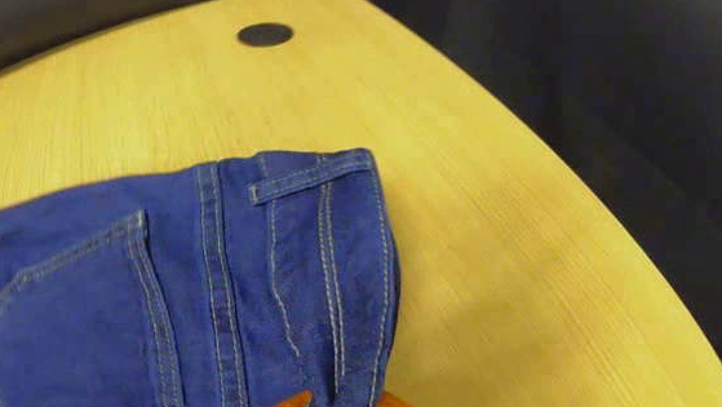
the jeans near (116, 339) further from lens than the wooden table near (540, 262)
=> No.
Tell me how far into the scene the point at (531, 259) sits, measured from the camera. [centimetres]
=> 21.3
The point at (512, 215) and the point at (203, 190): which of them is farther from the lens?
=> point at (512, 215)
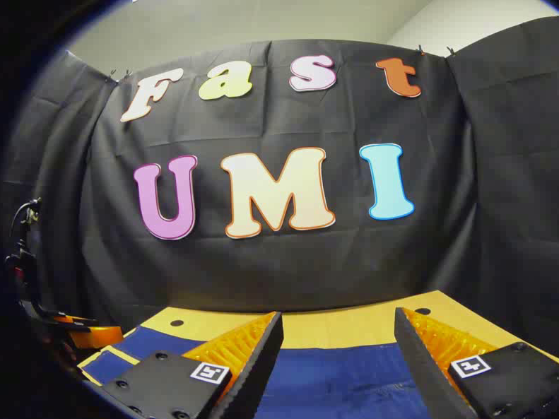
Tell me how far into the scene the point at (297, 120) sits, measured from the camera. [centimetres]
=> 73.2
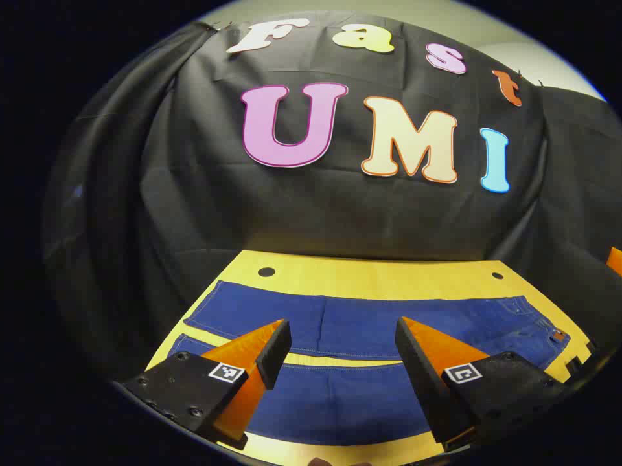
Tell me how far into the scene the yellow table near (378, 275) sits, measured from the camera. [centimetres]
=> 60.3
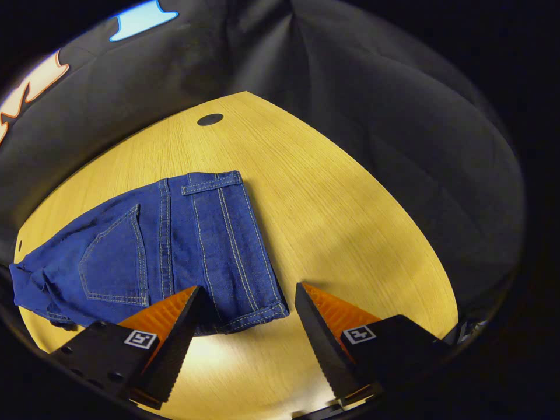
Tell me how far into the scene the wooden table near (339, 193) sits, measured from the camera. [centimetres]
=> 19.5
